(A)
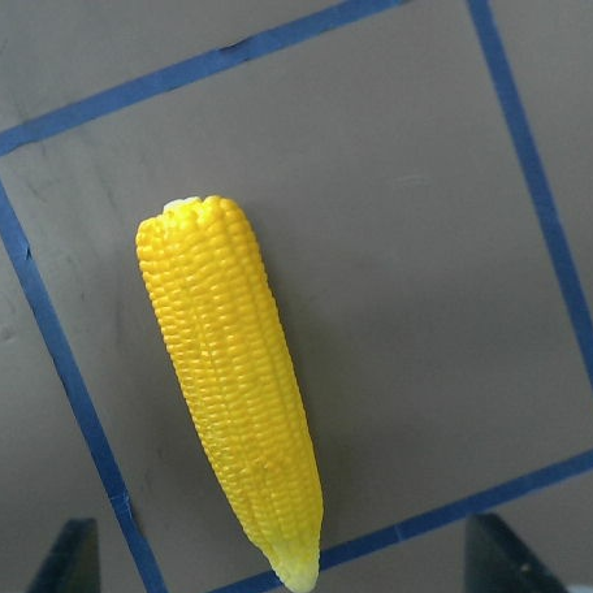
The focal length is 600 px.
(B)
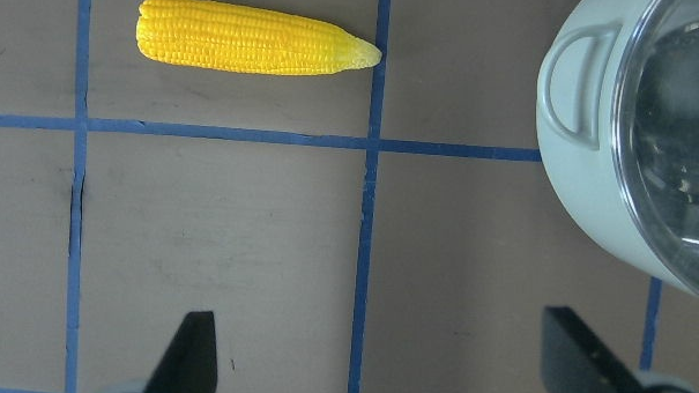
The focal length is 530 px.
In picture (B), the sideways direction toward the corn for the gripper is left.
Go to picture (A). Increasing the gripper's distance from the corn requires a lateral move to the right.
